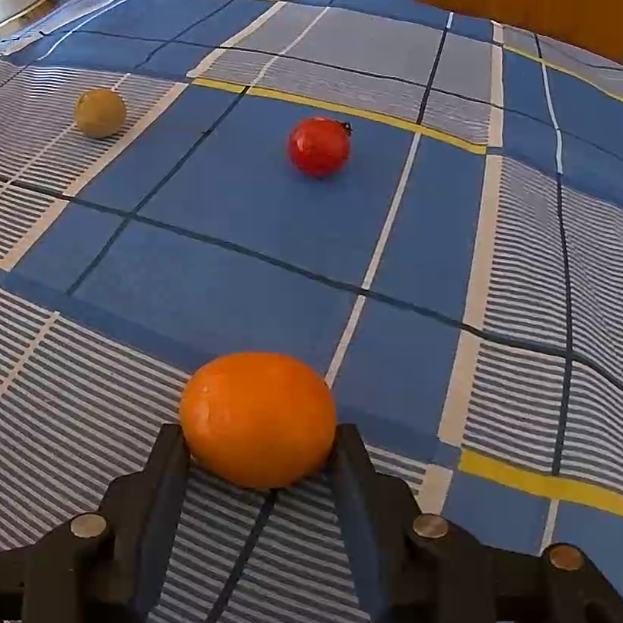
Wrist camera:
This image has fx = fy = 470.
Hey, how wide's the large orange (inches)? 1.5 inches
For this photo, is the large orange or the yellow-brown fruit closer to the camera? The large orange
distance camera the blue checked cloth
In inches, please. 6.4 inches
